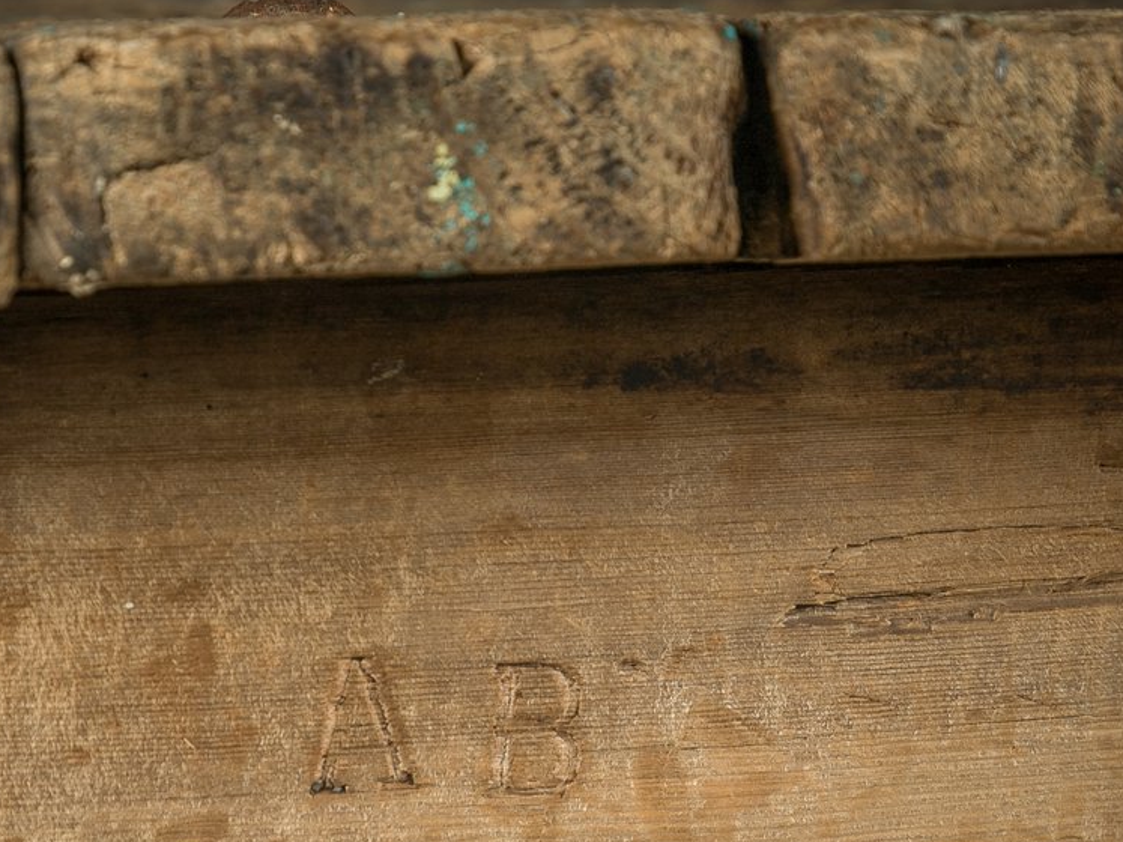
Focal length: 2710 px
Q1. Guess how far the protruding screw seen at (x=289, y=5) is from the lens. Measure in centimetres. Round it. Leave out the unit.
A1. 45

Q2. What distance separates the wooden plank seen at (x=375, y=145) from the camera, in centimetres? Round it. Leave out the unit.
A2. 40

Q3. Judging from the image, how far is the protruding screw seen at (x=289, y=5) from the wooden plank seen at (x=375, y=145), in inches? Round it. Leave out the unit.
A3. 2

